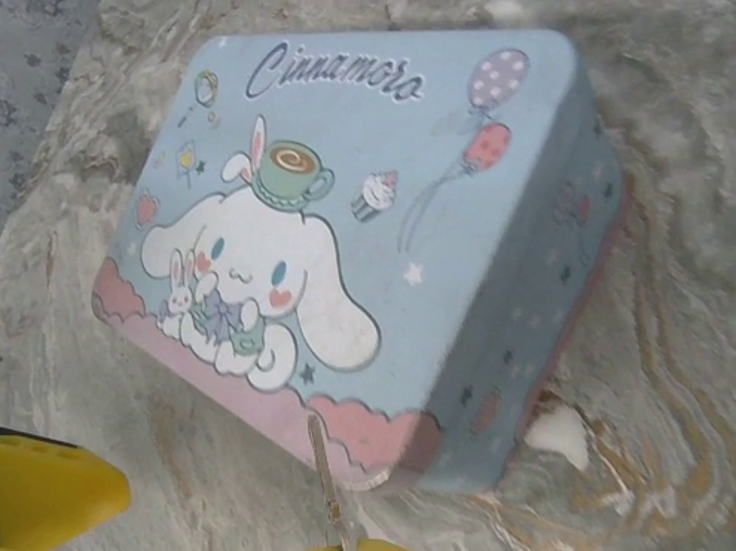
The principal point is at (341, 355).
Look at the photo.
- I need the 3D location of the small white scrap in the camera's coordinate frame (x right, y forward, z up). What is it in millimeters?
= (73, 194, -25)
